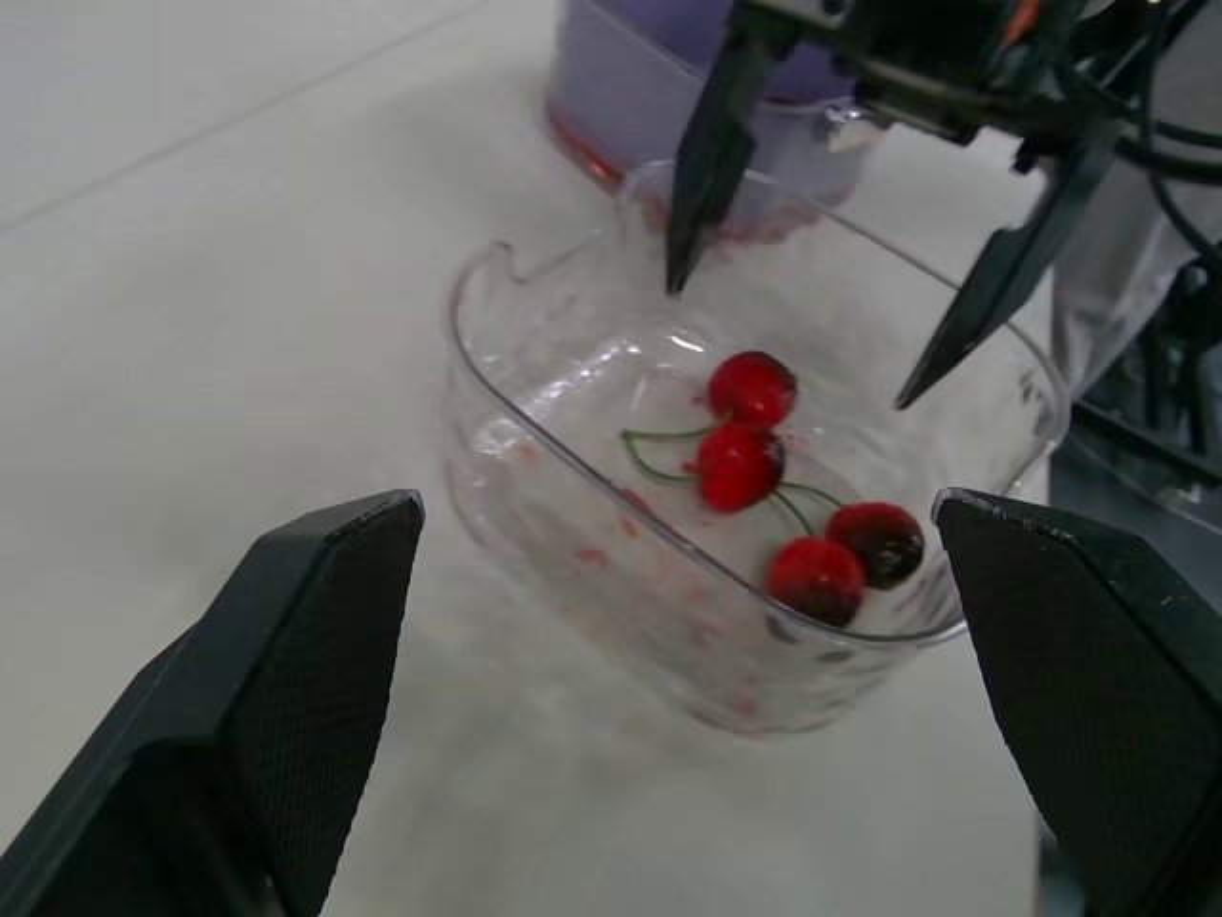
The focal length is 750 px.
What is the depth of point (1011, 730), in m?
0.08
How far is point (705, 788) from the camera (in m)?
0.18
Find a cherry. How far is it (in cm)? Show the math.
Position in the image: (753, 390)
Opposite edges: (711, 378), (795, 397)
Size in pixels = sqrt((795 - 711)^2 + (397 - 378)^2) = 86 px
True size ≈ 3.0 cm
Depth = focal length * true size / size in pixels = 750 * 3.0 / 86 = 26.2 cm
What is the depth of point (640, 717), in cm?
19.0
